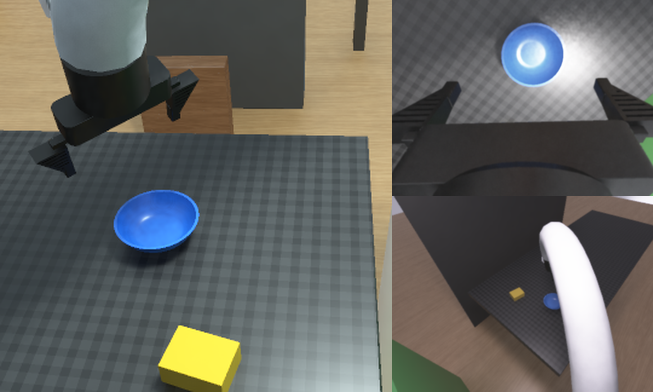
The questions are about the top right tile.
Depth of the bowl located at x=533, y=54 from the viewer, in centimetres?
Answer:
about 24.4 cm
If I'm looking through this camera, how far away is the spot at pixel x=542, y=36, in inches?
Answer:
about 8.9 in
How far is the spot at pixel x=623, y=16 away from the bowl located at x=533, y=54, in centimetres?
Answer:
about 15.2 cm
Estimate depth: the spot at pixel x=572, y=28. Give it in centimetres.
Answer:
about 23.0 cm
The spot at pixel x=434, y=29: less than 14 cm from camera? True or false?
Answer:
false
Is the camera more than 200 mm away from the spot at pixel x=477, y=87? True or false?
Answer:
true
